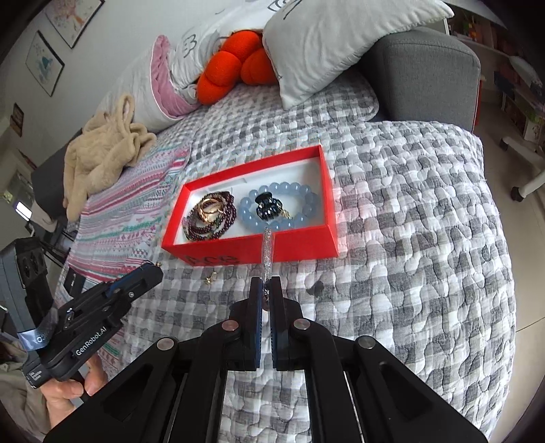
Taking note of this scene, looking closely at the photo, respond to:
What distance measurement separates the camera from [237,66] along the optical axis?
524 mm

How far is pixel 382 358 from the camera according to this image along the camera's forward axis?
0.174 feet

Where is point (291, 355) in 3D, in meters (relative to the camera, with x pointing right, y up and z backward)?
(0.009, -0.045, -0.065)

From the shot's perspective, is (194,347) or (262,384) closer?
(194,347)

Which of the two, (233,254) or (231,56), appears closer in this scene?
(233,254)

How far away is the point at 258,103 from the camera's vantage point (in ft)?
1.55

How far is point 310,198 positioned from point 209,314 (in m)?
0.16

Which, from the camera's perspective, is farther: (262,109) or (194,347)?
(262,109)

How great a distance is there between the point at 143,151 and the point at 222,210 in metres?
0.76

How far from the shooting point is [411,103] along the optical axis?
0.747 feet

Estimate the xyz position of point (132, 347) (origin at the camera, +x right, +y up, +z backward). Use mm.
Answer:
(-198, -173, -226)

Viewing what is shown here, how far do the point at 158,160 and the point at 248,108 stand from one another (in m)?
0.35

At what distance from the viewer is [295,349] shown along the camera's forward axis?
0.07m

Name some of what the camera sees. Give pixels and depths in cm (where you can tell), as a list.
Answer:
- quilt [408,238]: 16.1 cm
- garnet bead necklace [221,222]
- silver chain [266,252]
- red box [300,244]: 16.9 cm
- blue bead bracelet [290,190]

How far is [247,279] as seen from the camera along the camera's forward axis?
21.5 cm

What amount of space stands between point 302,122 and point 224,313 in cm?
34.2

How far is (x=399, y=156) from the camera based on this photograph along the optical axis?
0.20m

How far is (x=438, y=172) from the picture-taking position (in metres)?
0.17
